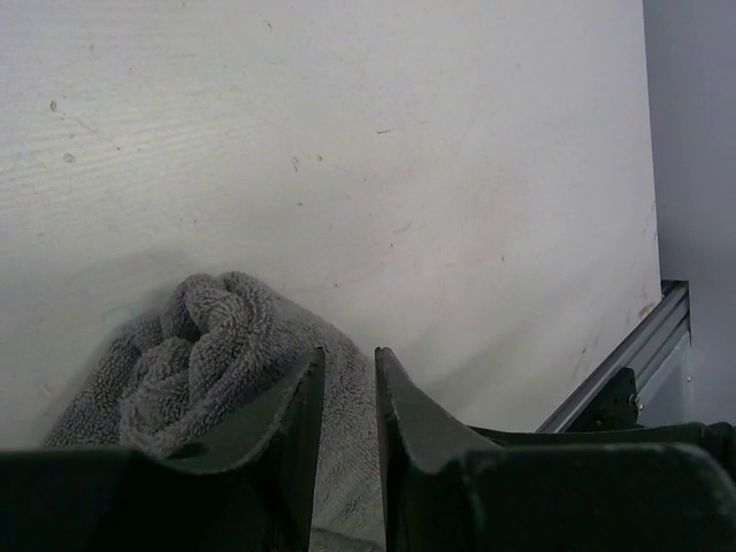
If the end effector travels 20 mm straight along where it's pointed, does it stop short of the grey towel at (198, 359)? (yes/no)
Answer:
No.
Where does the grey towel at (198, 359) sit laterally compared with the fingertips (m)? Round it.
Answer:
Left 0.06 m.
